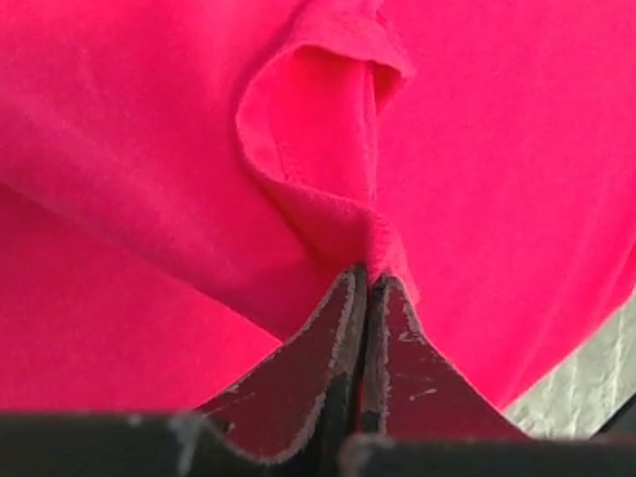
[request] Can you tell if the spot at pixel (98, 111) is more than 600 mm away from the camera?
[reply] Nope.
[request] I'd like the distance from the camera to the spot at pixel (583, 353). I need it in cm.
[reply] 44.7 cm.
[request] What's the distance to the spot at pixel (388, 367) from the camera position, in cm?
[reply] 9.6 cm.
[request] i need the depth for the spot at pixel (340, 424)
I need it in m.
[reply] 0.082 m.
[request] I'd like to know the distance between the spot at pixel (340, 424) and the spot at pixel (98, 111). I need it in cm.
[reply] 16.8 cm.
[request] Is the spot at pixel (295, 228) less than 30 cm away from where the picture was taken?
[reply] Yep.
